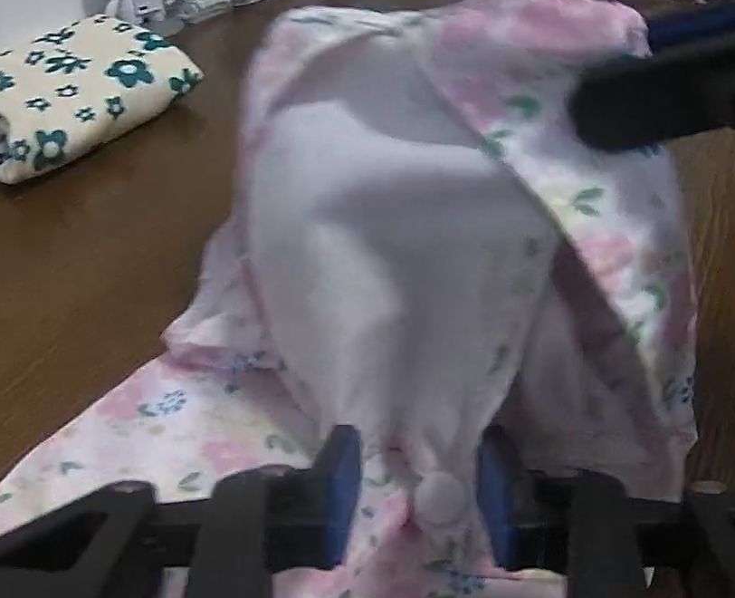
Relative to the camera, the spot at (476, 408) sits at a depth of 14.7 cm.
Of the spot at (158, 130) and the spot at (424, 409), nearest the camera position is the spot at (424, 409).
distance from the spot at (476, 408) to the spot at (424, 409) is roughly 1.4 cm
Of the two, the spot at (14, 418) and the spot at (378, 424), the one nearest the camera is the spot at (378, 424).
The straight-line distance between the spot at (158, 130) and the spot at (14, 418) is 25.0 cm.
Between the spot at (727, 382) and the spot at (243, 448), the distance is 16.1 cm.
